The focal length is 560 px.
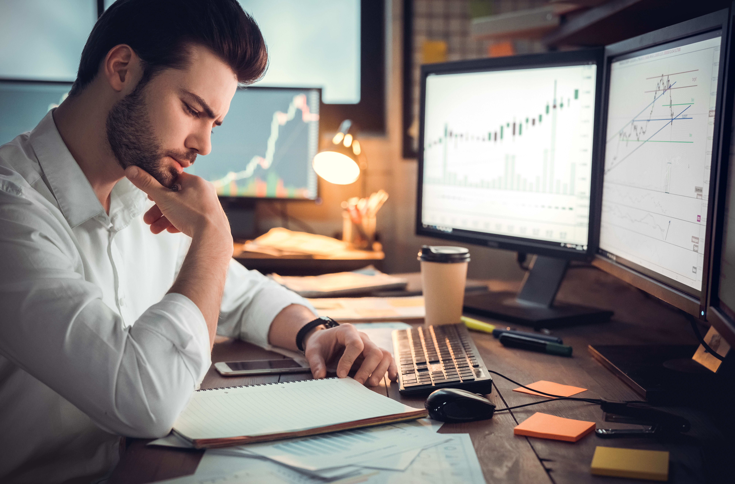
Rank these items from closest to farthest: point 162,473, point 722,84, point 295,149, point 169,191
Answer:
point 162,473, point 722,84, point 169,191, point 295,149

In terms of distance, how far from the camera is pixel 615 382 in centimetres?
78

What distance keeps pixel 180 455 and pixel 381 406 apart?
0.23 metres

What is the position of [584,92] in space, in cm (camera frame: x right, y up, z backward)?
(42, 29, -108)

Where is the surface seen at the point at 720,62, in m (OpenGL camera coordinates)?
(0.42, 0.21, -0.66)

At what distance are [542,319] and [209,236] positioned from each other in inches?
26.1

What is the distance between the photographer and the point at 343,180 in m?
1.71

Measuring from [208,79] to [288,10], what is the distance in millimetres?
1474

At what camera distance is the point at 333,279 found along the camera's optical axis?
4.72 feet

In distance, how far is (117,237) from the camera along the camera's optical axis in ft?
3.05

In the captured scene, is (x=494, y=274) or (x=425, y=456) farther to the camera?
(x=494, y=274)

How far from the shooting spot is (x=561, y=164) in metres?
1.12

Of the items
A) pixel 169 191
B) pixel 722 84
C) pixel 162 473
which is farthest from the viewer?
pixel 169 191

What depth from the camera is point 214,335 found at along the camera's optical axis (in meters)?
0.70

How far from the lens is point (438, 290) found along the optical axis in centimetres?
105

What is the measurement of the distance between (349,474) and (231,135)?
63.1 inches

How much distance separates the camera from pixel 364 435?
1.97ft

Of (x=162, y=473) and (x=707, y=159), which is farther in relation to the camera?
(x=707, y=159)

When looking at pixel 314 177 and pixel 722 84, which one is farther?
pixel 314 177

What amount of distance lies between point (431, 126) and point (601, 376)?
77 centimetres

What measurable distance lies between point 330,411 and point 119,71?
1.93 ft

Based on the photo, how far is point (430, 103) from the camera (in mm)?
1363

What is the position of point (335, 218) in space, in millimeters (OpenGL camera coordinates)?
(-126, 95, -2201)
